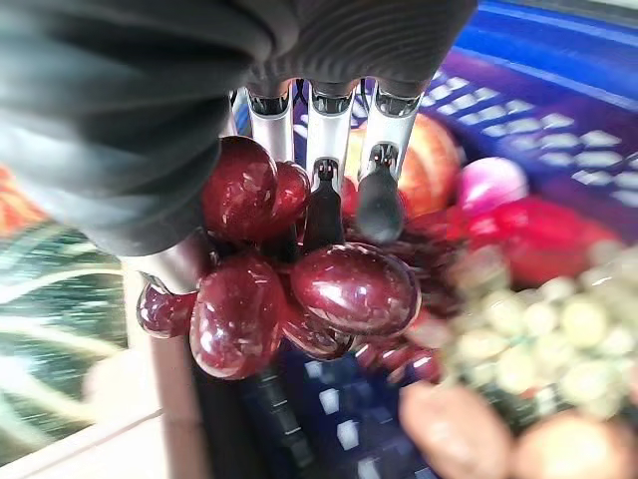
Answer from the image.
What's the distance from my viewpoint to the surface at (391, 308), in inches? Number only.

3.2

i need the depth for the surface at (604, 159)
Measure in inches. Number only.

8.0

Which is further into the scene, the surface at (547, 215) or the surface at (327, 136)?

surface at (547, 215)

